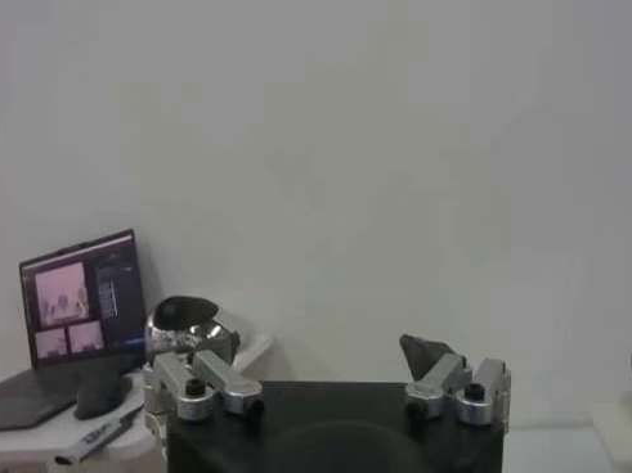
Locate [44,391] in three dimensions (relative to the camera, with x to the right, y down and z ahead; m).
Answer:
(-0.495, 0.282, 0.752)

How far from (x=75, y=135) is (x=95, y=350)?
0.472 m

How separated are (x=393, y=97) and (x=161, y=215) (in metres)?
0.504

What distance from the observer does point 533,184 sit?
61.4cm

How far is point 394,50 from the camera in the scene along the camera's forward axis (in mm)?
667

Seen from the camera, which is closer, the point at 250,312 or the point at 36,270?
the point at 250,312

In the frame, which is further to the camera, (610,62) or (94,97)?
(94,97)

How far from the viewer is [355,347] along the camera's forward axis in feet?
2.401

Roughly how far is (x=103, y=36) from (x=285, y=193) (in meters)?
0.527

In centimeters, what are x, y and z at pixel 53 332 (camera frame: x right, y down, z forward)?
(-60.7, 22.1, 95.6)

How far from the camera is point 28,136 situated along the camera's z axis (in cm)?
96.8

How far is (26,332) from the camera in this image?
1035 mm

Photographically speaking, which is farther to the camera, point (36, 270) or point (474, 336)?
point (36, 270)

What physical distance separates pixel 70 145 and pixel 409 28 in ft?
2.470

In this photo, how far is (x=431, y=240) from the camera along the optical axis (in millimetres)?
672

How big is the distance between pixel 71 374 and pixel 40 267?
0.302 metres

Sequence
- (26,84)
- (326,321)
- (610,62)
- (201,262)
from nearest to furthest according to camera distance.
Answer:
(610,62) → (326,321) → (201,262) → (26,84)

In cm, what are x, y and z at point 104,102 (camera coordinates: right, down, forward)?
(-44.5, -28.3, 87.9)

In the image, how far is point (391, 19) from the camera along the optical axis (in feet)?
2.175

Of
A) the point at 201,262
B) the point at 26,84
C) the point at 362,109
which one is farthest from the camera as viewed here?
the point at 26,84

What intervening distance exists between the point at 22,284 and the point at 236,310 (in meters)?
0.585

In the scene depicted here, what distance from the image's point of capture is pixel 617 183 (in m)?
0.577

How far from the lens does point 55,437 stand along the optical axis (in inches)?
21.40
